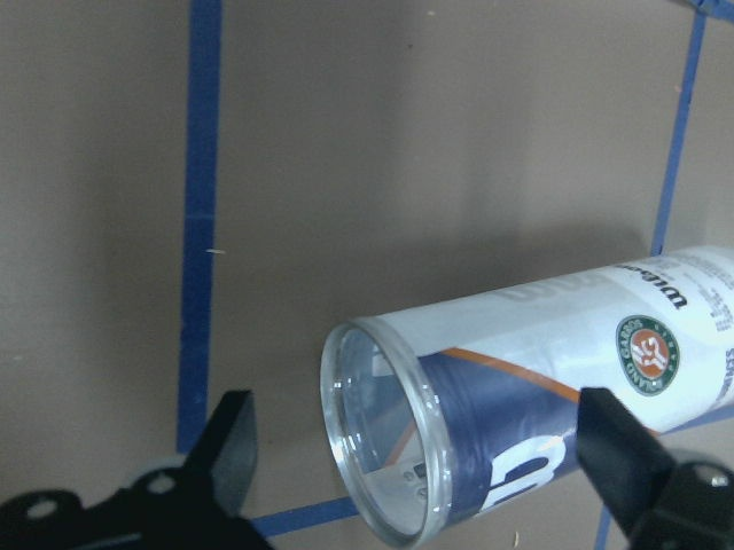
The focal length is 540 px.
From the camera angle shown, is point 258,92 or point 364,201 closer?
point 258,92

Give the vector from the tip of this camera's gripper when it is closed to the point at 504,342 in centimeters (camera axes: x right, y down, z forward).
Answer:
(2.9, -1.7, 1.2)

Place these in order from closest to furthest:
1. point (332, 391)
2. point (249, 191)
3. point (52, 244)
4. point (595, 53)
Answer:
point (52, 244)
point (249, 191)
point (332, 391)
point (595, 53)

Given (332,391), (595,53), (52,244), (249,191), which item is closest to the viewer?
(52,244)

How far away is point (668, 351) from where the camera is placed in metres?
0.19

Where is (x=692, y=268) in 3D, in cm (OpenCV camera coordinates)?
(13.4, -0.2, 22.7)

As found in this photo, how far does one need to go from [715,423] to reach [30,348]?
0.40 metres

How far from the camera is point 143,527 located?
3.51 inches

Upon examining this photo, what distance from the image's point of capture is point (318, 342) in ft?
0.69

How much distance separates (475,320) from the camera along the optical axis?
17.8 centimetres

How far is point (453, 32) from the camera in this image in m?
0.21

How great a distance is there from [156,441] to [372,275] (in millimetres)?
100

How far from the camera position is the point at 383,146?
0.21 metres

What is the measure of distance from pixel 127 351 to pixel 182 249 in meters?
0.04

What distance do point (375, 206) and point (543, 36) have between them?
107 mm

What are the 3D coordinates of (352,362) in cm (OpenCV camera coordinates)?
(-0.9, 3.3, 20.0)

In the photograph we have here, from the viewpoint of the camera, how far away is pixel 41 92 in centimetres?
15.4

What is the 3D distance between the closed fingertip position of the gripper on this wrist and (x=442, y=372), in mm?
12

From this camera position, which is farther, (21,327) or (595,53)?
(595,53)

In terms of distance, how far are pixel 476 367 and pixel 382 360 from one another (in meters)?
0.04

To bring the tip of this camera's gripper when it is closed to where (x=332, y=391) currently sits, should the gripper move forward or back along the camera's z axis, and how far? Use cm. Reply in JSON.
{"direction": "forward", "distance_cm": 4.7}

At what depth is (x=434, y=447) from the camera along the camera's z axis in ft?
0.49

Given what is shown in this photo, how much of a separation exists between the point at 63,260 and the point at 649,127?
0.27 m

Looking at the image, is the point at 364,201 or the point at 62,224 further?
the point at 364,201

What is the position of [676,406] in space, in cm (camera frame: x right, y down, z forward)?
(11.1, 4.9, 19.8)

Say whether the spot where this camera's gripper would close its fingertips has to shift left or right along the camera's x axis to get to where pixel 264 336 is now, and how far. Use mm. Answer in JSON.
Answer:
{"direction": "left", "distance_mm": 53}

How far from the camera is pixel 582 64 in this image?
0.798ft
